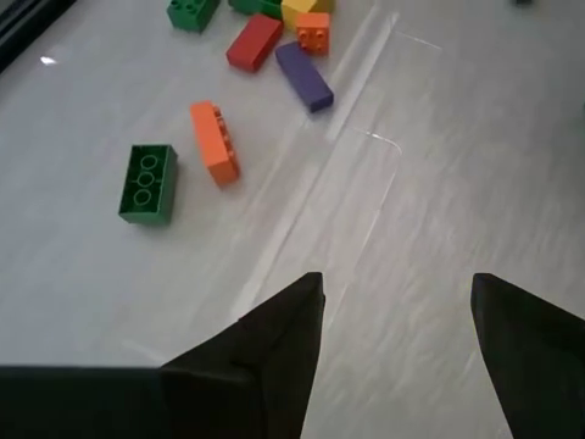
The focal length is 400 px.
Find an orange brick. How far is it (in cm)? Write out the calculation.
Pixel: (213, 142)
Edges: (200, 102), (228, 184)
Apparent span = √((228 - 200)² + (184 - 102)²) = 87 px
Physical span ≈ 7.3 cm
Distance from the camera = focal length · physical span / apparent span = 400 · 7.3 / 87 = 33.6 cm
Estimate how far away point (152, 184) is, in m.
0.315
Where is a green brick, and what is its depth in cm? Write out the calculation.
Pixel: (146, 183)
Edges: (144, 225), (153, 144)
Apparent span = √((153 - 144)² + (225 - 144)²) = 81 px
Physical span ≈ 6.8 cm
Distance from the camera = focal length · physical span / apparent span = 400 · 6.8 / 81 = 33.6 cm
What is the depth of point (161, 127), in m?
0.359
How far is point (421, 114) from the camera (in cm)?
37.5
